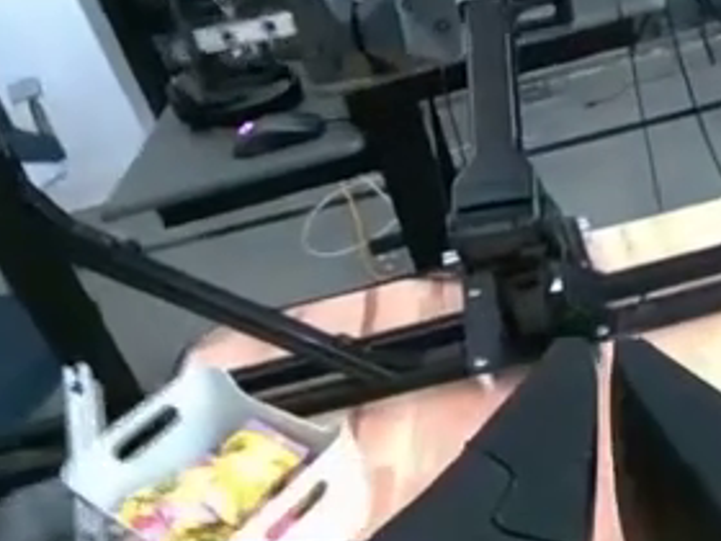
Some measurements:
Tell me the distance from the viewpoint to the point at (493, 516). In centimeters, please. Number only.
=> 6.3
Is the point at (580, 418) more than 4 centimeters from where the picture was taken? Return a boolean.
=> True
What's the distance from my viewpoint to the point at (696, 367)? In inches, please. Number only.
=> 24.9
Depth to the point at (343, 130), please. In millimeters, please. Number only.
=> 1152
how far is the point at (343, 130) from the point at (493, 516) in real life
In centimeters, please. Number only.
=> 110.9
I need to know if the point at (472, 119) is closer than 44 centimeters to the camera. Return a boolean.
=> False
